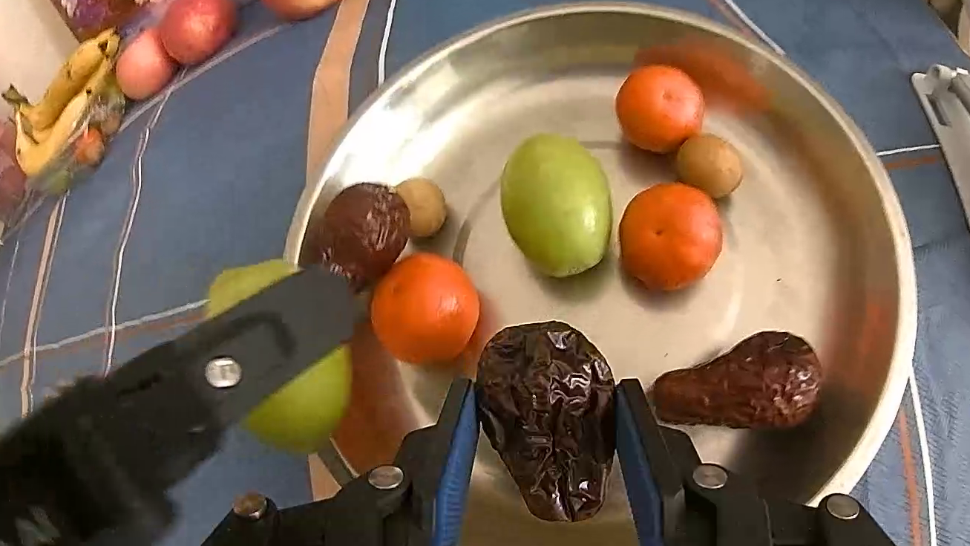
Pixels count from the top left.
If the metal bowl at [817, 262] were knocked straight sideways toward the farther of the photo's left and right edges, which edge would it head for, right or left?
a: left
b: right

a

Which way, left or right, should the view swing so the shot moves off the wrinkled dark fruit at [545, 386] and onto the wrinkled brown dried fruit at [359, 238]?
a: right
b: left

b

Would pushing the wrinkled brown dried fruit at [359, 238] away from the green fruit at [557, 212] send it rightward in this image?
a: no
b: yes

a

When the metal bowl at [817, 262] is dragged toward the photo's centre, which side of it leads, right or left?
a: left
b: right

a

